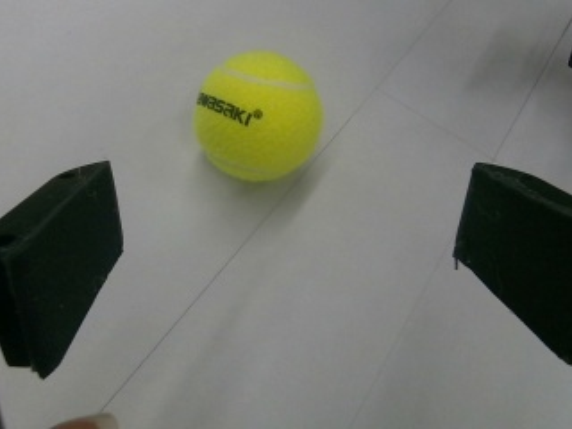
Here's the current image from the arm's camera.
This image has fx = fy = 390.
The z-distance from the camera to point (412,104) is 0.28 meters.
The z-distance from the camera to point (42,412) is 0.16 meters.
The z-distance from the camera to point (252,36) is 0.28 meters.
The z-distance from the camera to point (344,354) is 0.19 meters.
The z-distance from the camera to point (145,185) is 0.21 meters.
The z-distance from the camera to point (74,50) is 0.25 meters.
